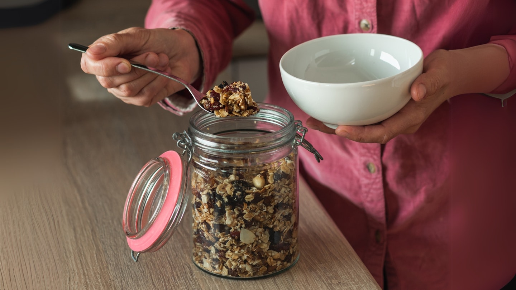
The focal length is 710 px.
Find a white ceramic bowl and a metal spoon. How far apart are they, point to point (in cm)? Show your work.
White ceramic bowl: at (352, 77), depth ≈ 73.6 cm
Metal spoon: at (156, 71), depth ≈ 67.3 cm
Difference across the image ≈ 19.6 cm
Depth difference = 73.6 - 67.3 = 6.3 cm
Distance = sqrt(difference across the image^2 + depth difference^2) = sqrt(19.6^2 + 6.3^2) = 20.6 cm
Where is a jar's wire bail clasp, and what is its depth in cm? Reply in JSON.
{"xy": [304, 141], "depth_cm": 66.1}
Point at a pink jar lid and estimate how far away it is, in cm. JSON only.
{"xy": [155, 203], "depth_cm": 64.9}
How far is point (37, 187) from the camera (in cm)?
45.0
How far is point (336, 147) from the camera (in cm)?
84.0
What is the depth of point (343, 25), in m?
0.800
